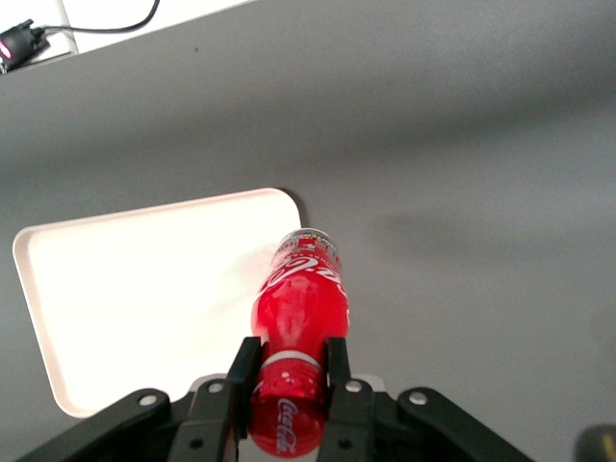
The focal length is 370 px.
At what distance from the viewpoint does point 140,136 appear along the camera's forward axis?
1.438 ft

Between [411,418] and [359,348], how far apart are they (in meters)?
0.37

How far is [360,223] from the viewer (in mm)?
430

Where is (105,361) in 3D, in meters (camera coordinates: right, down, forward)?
(-0.276, 0.173, 0.489)

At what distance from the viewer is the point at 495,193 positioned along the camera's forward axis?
0.41 metres

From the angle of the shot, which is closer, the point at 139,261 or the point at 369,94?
the point at 369,94

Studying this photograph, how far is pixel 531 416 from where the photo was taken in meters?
0.45

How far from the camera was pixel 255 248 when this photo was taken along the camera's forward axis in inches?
17.51

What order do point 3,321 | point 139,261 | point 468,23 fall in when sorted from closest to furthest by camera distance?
point 468,23, point 139,261, point 3,321

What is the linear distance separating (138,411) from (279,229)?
0.34m

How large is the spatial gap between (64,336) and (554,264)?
0.62 metres

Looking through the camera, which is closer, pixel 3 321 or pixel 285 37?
pixel 285 37

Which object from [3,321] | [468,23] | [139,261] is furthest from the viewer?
[3,321]

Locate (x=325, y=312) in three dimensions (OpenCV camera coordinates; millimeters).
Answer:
(6, 36, 163)

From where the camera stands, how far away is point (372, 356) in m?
0.46

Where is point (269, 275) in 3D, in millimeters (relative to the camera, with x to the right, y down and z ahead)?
(-23, 23, 195)

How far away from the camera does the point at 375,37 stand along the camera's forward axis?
397 millimetres

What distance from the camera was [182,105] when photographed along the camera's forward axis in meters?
0.43

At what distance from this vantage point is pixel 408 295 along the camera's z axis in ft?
1.44

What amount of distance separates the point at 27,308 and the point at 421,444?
0.57 m

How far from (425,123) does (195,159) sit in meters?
0.27

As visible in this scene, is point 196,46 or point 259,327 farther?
point 196,46

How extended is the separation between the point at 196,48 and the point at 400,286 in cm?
36.1
